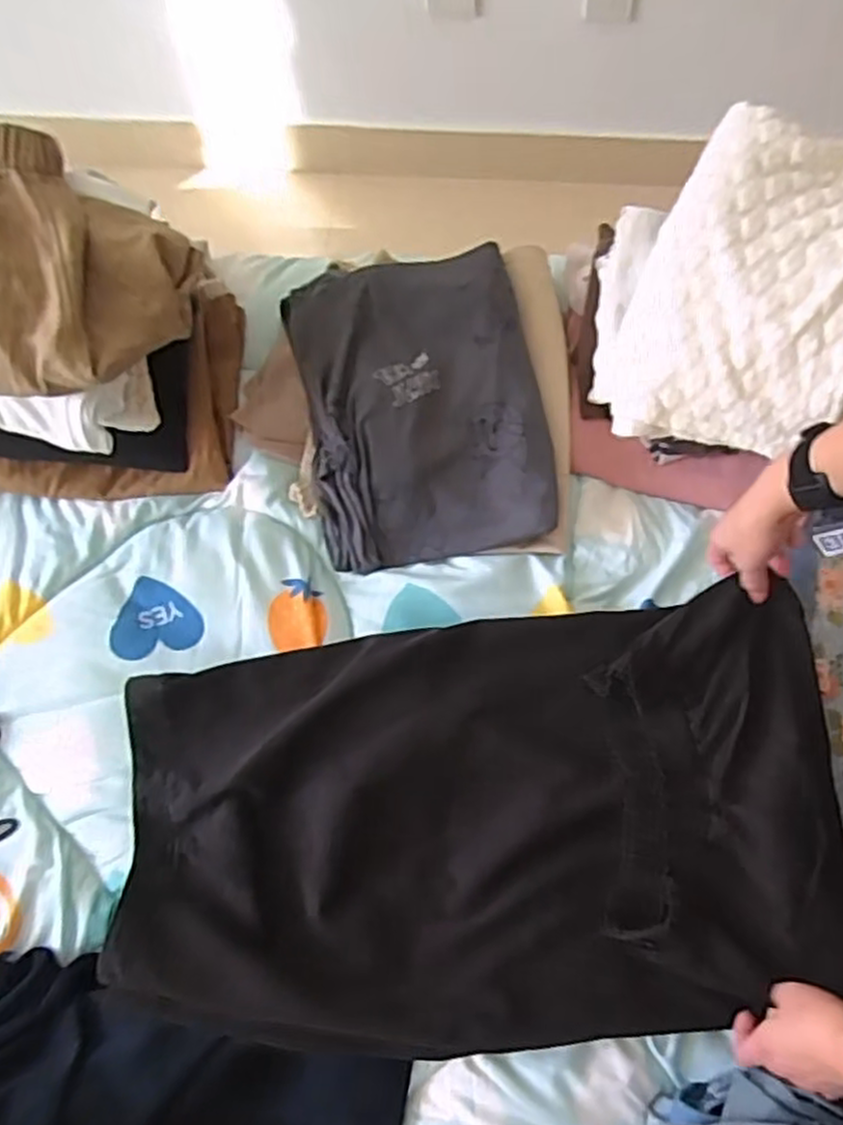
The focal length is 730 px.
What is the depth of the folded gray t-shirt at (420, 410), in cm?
75.3
